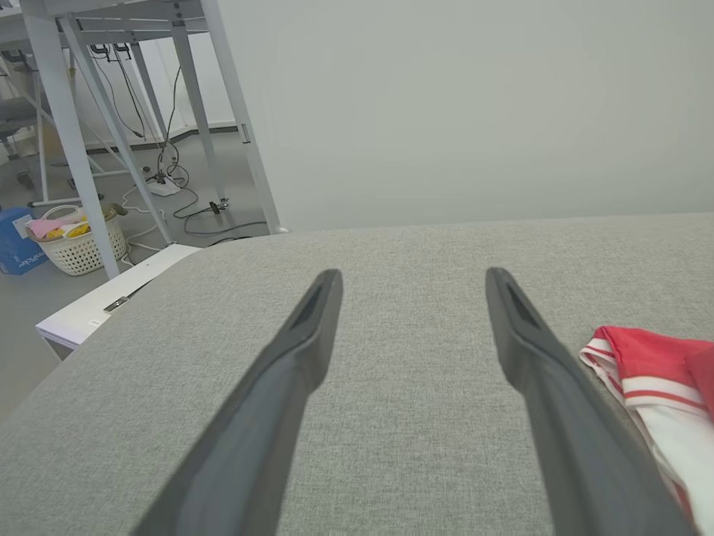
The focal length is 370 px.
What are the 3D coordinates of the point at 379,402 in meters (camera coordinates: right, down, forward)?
(0.016, 0.089, 0.242)

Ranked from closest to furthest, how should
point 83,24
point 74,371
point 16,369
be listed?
point 74,371
point 16,369
point 83,24

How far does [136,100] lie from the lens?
7.407 feet

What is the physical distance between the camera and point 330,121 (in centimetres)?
64.1

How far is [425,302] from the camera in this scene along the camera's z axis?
31.3 cm

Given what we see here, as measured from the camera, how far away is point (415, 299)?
319 mm

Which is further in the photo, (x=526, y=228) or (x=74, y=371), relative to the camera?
(x=526, y=228)

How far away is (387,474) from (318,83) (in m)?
0.59

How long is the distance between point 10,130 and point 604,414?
9.677 feet

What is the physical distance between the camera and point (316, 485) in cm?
20.9

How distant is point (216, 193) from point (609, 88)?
1.70 meters

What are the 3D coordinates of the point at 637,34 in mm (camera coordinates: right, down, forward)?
(403, -337, 456)

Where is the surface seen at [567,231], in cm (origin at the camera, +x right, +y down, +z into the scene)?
(23.9, -4.2, 38.5)

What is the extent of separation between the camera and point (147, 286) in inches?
18.54

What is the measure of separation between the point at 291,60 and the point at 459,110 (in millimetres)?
289

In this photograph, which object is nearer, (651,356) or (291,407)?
(291,407)

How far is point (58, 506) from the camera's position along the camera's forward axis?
9.05 inches

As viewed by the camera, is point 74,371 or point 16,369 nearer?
point 74,371

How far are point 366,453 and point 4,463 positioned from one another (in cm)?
25.6

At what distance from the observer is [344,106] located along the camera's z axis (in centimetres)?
62.0

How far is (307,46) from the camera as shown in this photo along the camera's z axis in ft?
1.90

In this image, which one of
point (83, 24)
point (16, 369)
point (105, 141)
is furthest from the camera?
point (105, 141)

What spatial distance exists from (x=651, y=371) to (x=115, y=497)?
1.074 ft
